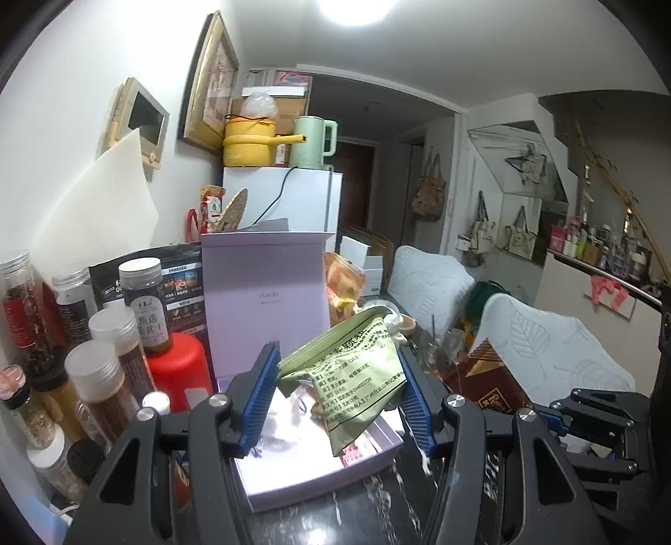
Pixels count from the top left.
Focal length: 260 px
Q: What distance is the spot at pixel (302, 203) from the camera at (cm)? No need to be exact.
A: 104 cm
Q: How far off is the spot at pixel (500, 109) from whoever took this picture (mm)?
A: 1214 mm
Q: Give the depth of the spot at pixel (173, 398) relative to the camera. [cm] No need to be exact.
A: 26 cm
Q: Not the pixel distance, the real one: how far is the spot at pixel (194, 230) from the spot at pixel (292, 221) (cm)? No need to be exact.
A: 41 cm
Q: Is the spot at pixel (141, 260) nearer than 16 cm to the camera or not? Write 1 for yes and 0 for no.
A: 0
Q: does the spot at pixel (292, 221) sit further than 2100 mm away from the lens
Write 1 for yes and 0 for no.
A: 0
